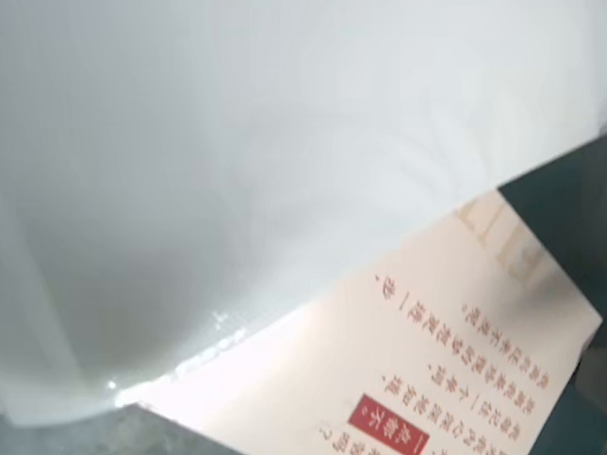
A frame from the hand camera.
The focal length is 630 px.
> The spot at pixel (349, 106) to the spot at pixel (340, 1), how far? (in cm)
About 2.0 cm
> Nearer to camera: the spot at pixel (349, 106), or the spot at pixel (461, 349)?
The spot at pixel (349, 106)
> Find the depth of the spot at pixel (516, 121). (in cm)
About 16.2 cm
